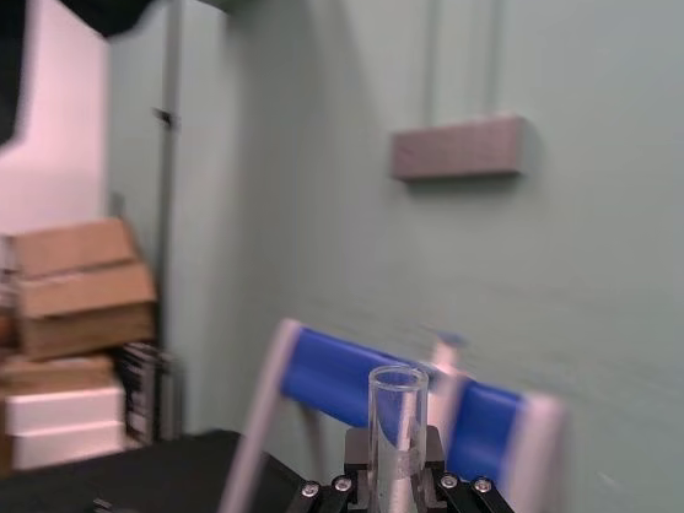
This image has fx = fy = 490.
Input: Point (112, 446) to point (292, 168), how far? (in feet)
Output: That's roughly 3.9 ft.
Input: Q: distance between point (219, 79) and point (394, 316)? (in feet)
Output: Looks like 3.4 ft.
Input: How far back from point (394, 316) is point (17, 258) along the optical axis? (in feet)
Output: Around 2.2 ft deeper.
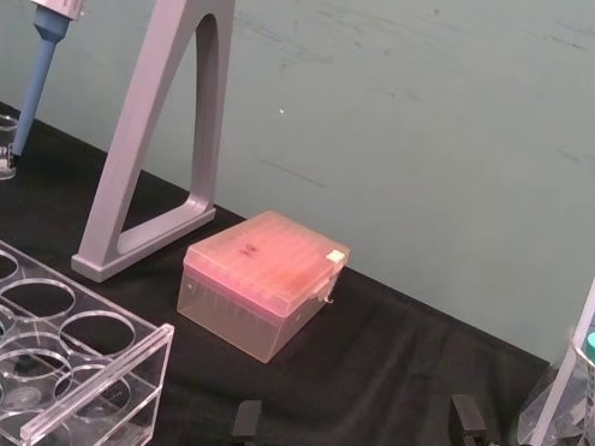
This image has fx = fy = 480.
Input: Point (0, 6) to point (471, 320), how far? (in feet)
Output: That's roughly 3.3 ft.
Input: Q: distance between point (540, 19) and point (248, 350)? (in feet)
Output: Looks like 1.8 ft.
Input: How far back from point (248, 350) is point (483, 280) along the optical axis? (in feet)
Output: Around 1.3 ft deeper.
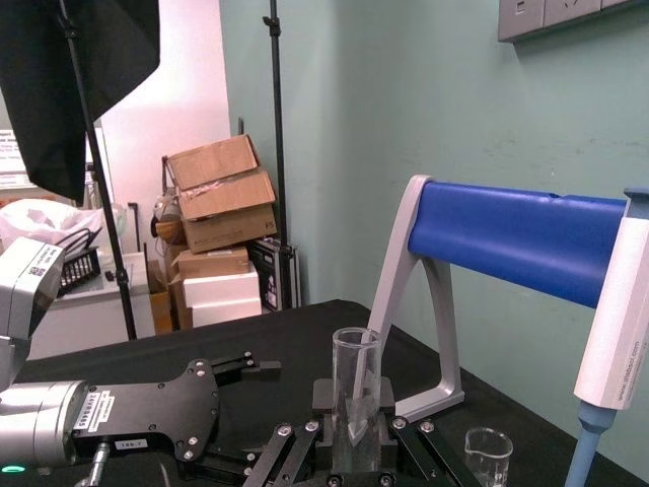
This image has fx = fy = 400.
Input: Point (317, 361) to point (211, 284), how far? (in feet)
Output: That's roughly 3.9 ft.
Input: Q: distance between point (408, 315) and point (246, 186)? (in feet)
Output: Looks like 3.2 ft.
Input: How far back from point (568, 418) is point (246, 186) along the optical axis? (in feet)
Output: Around 3.4 ft deeper.
